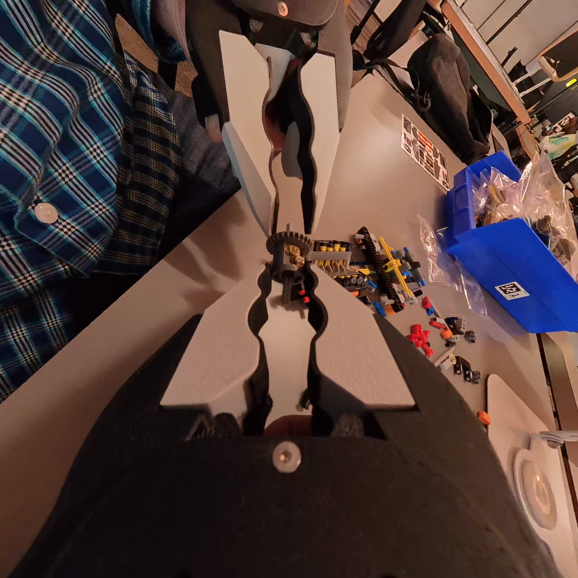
Camera distance of point (441, 363)? Tell me briefly. -> The camera is 28.0cm from point (441, 363).
Looking at this photo, what's the depth of point (133, 18)? Tell me briefly. -> That's 17.9cm.
Is point (505, 468) less than 10cm out from the lens? Yes or no? -> No.
